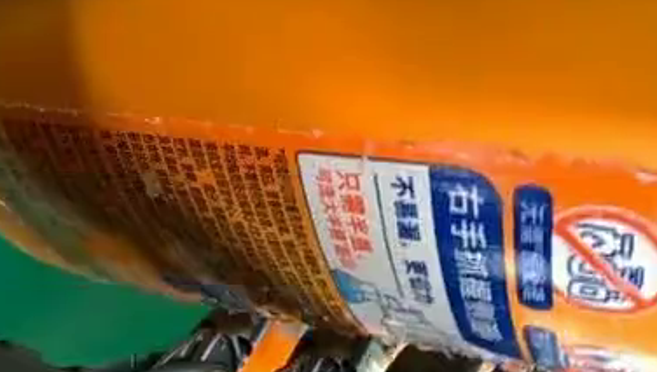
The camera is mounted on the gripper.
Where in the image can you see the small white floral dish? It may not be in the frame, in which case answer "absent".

absent

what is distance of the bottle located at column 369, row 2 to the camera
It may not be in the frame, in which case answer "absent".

Somewhere near 3.9 inches.

